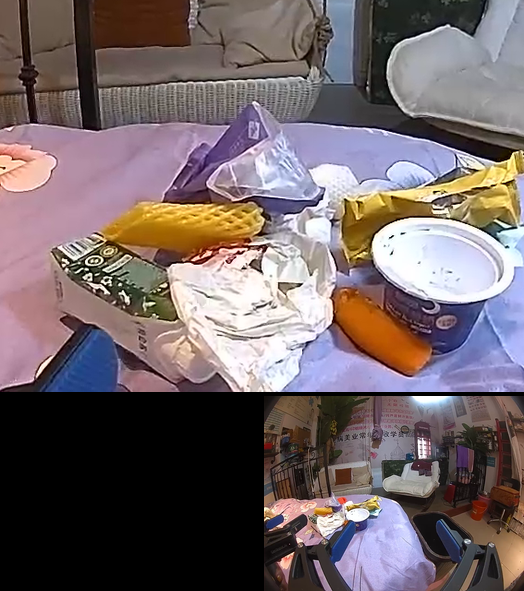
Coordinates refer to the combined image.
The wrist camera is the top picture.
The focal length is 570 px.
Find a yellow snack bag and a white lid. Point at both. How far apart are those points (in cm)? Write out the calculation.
Yellow snack bag: pixel (432, 199), depth: about 40.0 cm
White lid: pixel (441, 282), depth: about 32.7 cm
Difference across the image: about 4.5 cm
Depth difference = 40.0 - 32.7 = 7.3 cm
Straight-line distance = sqrt(difference across the image^2 + depth difference^2) = sqrt(4.5^2 + 7.3^2) = 8.6 cm
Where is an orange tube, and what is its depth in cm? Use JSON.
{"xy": [381, 330], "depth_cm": 33.0}
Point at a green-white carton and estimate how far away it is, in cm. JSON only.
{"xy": [108, 287], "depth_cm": 30.7}
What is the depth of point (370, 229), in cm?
40.0
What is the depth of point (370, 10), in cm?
235.4
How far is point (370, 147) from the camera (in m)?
0.604
